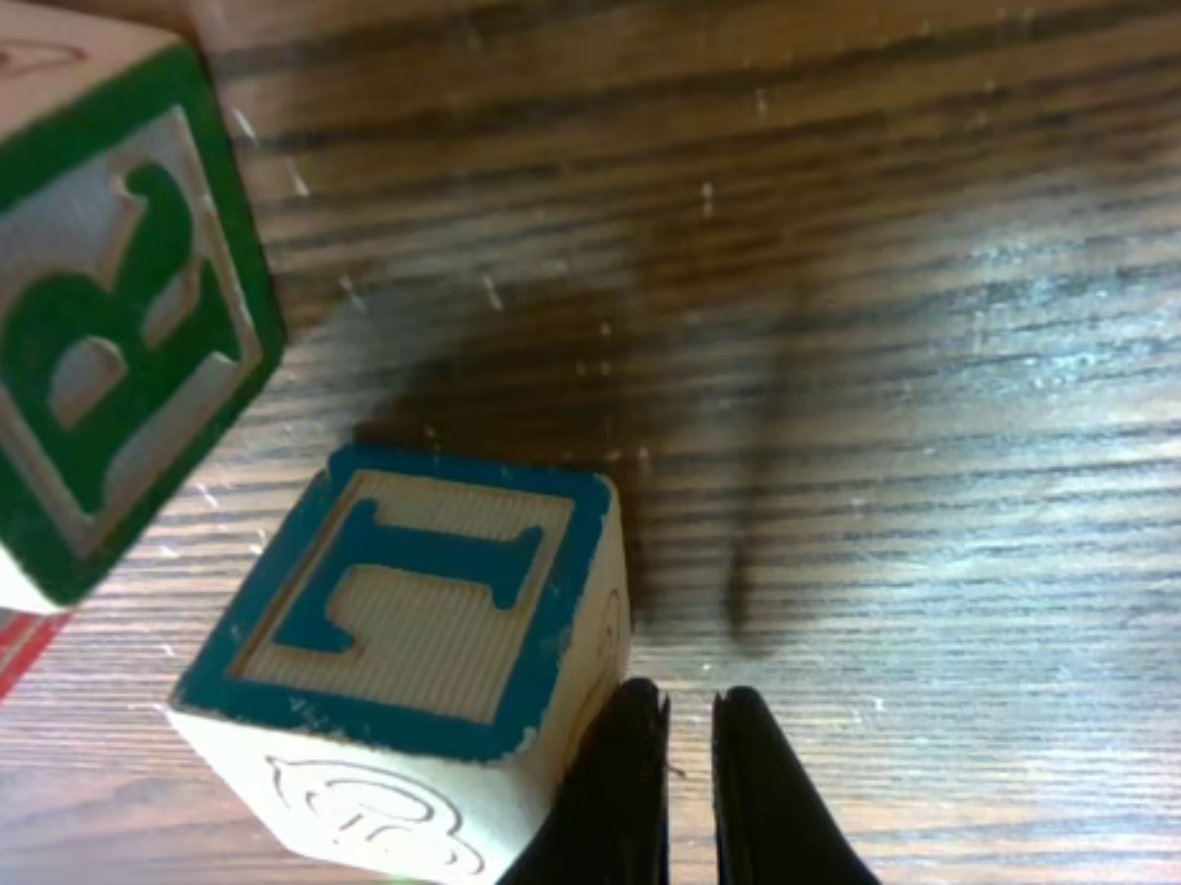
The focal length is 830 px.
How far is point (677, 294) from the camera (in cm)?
6.6
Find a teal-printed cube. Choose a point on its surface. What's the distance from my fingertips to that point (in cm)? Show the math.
Where the fingertips would meet: pixel (710, 725), depth ≈ 9.5 cm
Teal-printed cube: pixel (93, 327), depth ≈ 5.2 cm
Forward = object depth - fingertip depth = 5.2 - 9.5 = -4.3 cm
Right of the fingertips ≈ -3.9 cm
Down from the fingertips ≈ -4.1 cm
Distance = sqrt(forward^2 + right^2 + down^2) = sqrt((-4.3)^2 + (-3.9)^2 + (-4.1)^2) = 7.1 cm
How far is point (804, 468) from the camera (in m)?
0.077
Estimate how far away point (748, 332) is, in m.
0.068
